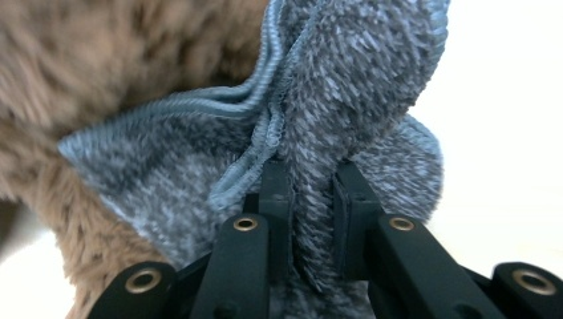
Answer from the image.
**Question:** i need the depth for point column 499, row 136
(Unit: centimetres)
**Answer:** It's roughly 16.6 cm from the lens.

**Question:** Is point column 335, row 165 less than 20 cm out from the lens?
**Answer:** yes

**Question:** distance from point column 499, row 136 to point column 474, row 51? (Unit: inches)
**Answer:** It comes to 2.3 in.

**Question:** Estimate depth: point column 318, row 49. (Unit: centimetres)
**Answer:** It's about 7.7 cm away.

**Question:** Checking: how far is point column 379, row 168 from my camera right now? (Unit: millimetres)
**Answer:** It's 97 mm away.

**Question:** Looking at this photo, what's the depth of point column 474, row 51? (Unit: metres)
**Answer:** 0.182 m.

